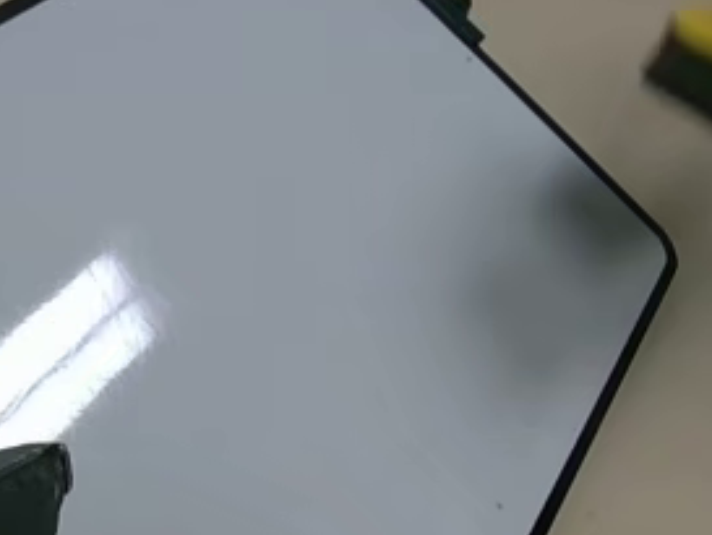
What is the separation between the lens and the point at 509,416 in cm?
29.1

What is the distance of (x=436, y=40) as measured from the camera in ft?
1.211

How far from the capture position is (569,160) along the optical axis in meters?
0.375

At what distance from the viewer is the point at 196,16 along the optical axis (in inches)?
12.08

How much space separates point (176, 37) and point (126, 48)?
0.018 metres

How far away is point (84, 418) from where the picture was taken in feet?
0.720

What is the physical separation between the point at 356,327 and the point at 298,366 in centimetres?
2.4

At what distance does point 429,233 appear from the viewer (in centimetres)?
31.3

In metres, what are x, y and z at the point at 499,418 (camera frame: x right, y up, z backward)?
(0.041, -0.043, -0.288)

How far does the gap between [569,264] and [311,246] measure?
0.101 m

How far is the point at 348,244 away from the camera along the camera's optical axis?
0.292 meters

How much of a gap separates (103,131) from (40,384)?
7.6cm

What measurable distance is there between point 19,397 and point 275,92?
0.433 ft

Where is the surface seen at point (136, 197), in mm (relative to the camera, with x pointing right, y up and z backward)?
(-55, 17, -259)

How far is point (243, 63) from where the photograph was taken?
307 millimetres

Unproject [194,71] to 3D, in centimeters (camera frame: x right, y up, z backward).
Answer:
(-4.6, 5.4, -29.4)

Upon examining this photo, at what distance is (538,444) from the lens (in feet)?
0.952

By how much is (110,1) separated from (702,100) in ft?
0.529
